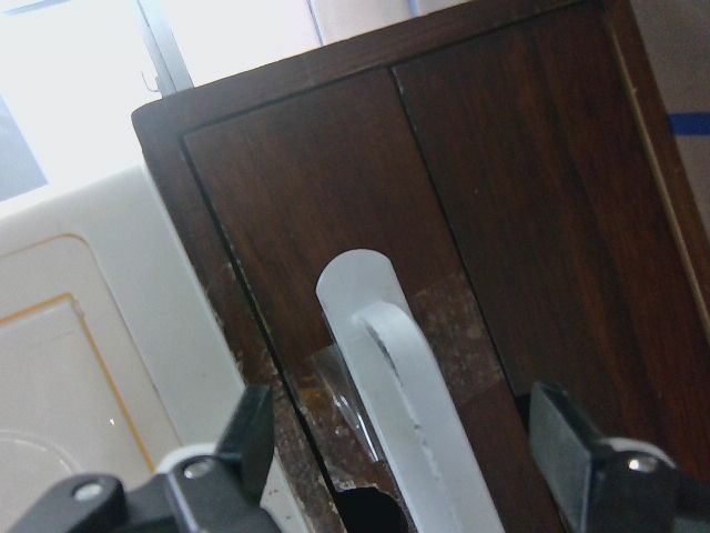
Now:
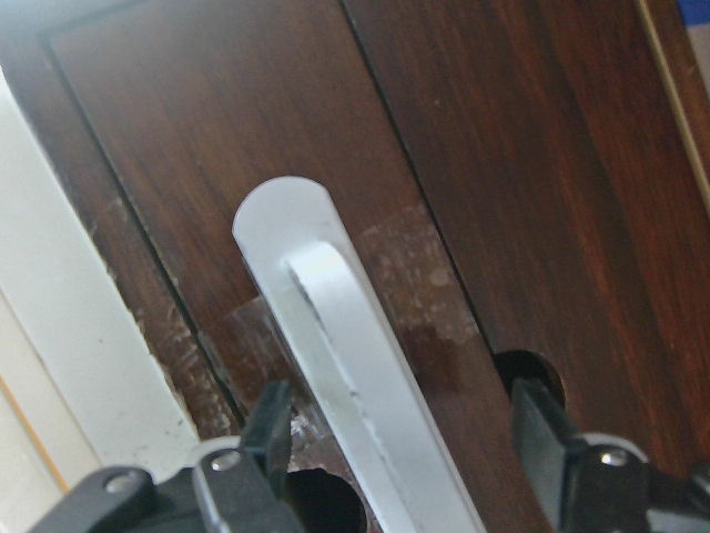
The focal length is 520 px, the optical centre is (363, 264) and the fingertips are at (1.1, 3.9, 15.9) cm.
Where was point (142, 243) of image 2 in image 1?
[245, 299]
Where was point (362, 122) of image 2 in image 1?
[418, 206]
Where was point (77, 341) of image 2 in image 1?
[185, 375]
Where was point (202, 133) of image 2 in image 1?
[296, 213]
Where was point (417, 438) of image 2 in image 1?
[463, 462]
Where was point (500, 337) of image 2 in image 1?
[520, 381]
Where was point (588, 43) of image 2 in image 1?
[596, 147]
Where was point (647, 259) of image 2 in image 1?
[640, 322]
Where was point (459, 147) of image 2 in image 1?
[493, 227]
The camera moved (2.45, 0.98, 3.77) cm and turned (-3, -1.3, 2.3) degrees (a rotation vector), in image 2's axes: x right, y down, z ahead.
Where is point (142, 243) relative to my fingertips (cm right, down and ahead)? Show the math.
Match in image 1: (245, 299)
Lens distortion: small
Without the rotation = (245, 299) rotated by (3, 1.3, -2.3) degrees = (259, 276)
Shift in x = 259 − 142 = 117 px
Pixels from centre = 259 − 363 = -104 px
Depth = (focal length × move right − pixels from centre × move ahead) / shift = (520 × 2.45 − (-104) × 3.77) / 117 = (1274 − (-392.08)) / 117 = 1666.08 / 117 = 14.2 cm
Right of the camera = (x − centre x) × depth / focal length = (142 − 363) × 14.2 / 520 = -6.0 cm
Down from the camera = (y − centre y) × depth / focal length = (243 − 264) × 14.2 / 520 = -0.6 cm
Offset = (right, down, depth) − fingertips = (-6.0, -0.6, 14.2) − (1.1, 3.9, 15.9) = (-7.1, -4.5, -1.7) cm
If I closed now, would that point be between the fingertips? no
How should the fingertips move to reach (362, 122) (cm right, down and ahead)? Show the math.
Match in image 1: (418, 206)
Lens distortion: small
Without the rotation = (418, 206) rotated by (3, 1.3, -2.3) degrees = (427, 176)
Shift in x = 427 − 362 = 65 px
Pixels from centre = 427 − 363 = 64 px
Depth = (focal length × move right − pixels from centre × move ahead) / shift = (520 × 2.45 − 64 × 3.77) / 65 = (1274 − 241.28) / 65 = 1032.72 / 65 = 15.9 cm
Right of the camera = (x − centre x) × depth / focal length = (362 − 363) × 15.9 / 520 = 0.0 cm
Down from the camera = (y − centre y) × depth / focal length = (122 − 264) × 15.9 / 520 = -4.3 cm
Offset = (right, down, depth) − fingertips = (0.0, -4.3, 15.9) − (1.1, 3.9, 15.9) = (-1.1, -8.2, 0.0) cm
If I closed now, would that point be between the fingertips? no
